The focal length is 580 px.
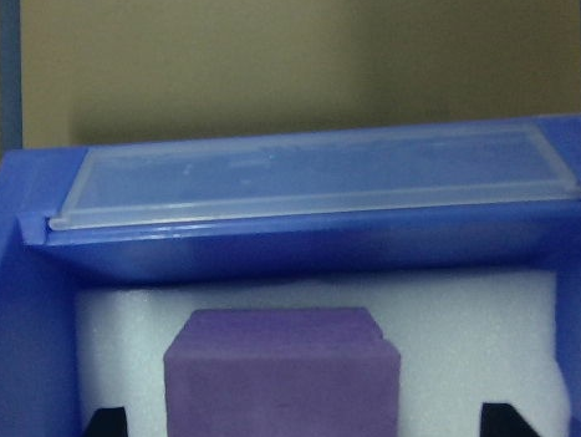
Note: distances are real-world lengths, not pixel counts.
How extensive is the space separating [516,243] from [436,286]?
0.102 ft

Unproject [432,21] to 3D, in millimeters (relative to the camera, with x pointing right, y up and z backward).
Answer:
(57, 79, -235)

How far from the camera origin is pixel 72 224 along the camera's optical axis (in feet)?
0.541

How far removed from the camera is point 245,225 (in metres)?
0.167

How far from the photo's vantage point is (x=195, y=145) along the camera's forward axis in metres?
0.185

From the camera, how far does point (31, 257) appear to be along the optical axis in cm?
16.8

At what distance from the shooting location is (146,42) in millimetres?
234

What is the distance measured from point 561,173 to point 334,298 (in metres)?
0.082

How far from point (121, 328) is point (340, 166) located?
9.5cm

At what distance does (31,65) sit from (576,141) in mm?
206

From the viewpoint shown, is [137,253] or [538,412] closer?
[137,253]

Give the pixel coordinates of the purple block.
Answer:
(283,405)

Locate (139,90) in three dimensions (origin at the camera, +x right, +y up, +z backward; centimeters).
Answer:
(-6.2, 5.3, -23.4)

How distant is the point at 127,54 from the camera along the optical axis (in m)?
0.234

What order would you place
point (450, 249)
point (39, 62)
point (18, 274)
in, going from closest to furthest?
point (18, 274) → point (450, 249) → point (39, 62)

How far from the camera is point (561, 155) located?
177 millimetres

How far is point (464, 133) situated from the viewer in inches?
7.33

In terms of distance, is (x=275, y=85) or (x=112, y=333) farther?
(x=275, y=85)
